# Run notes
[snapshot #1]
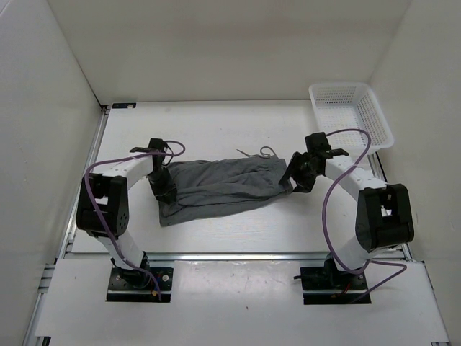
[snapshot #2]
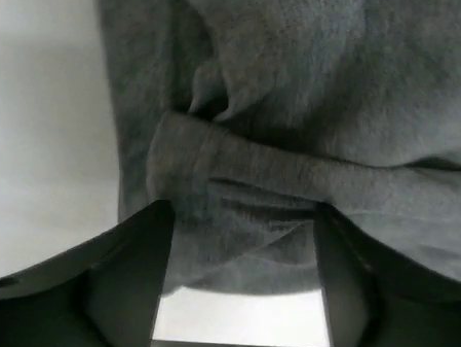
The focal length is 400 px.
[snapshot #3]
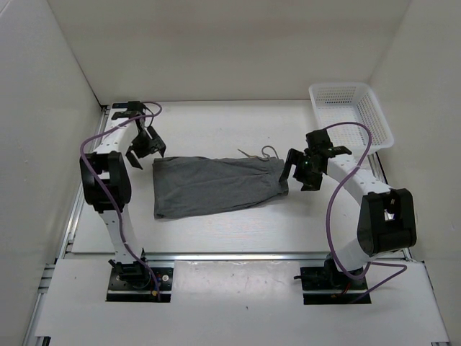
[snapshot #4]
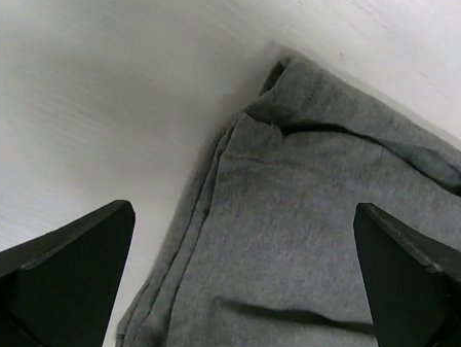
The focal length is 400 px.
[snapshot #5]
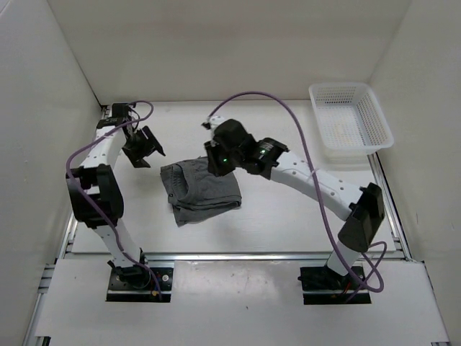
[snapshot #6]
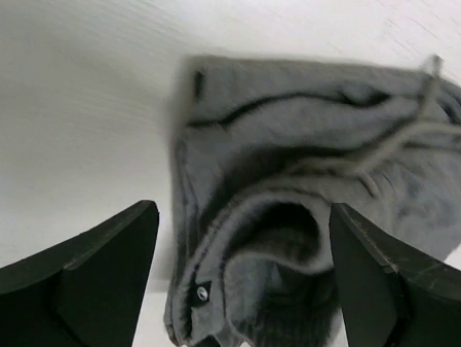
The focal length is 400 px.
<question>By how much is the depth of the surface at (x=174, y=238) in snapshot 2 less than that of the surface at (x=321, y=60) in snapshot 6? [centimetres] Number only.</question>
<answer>6.0</answer>
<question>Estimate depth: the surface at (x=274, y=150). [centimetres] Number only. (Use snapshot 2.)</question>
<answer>14.7</answer>
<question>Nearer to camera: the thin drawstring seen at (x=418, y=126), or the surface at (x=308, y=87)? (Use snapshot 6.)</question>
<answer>surface at (x=308, y=87)</answer>
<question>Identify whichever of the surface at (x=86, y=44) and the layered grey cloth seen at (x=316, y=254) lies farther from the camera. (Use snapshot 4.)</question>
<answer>layered grey cloth seen at (x=316, y=254)</answer>
